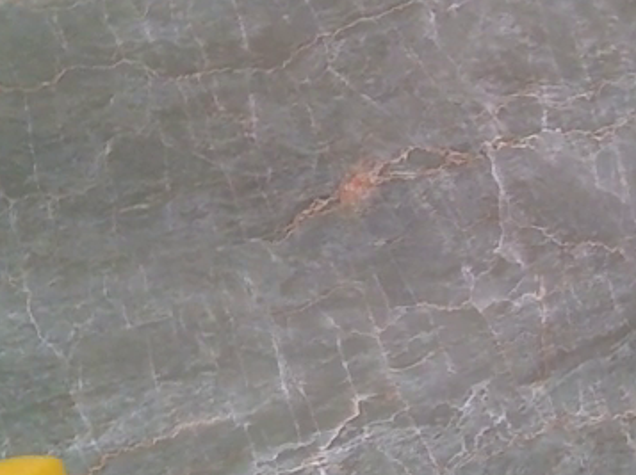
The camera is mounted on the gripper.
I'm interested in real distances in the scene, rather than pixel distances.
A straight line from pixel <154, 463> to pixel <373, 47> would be 160 mm long.
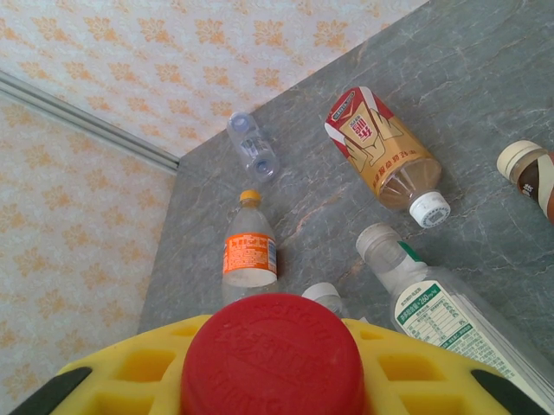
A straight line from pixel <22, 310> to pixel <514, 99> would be 841 mm long.
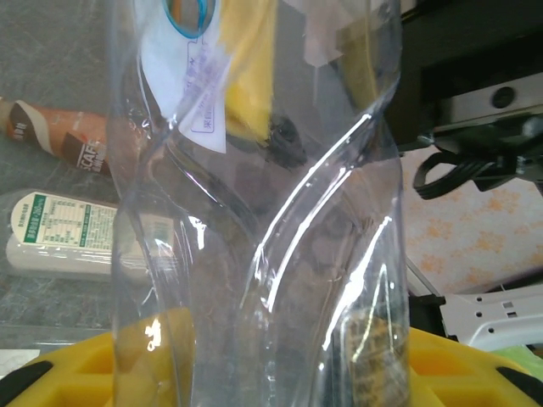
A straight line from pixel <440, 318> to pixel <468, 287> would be 404 mm long.
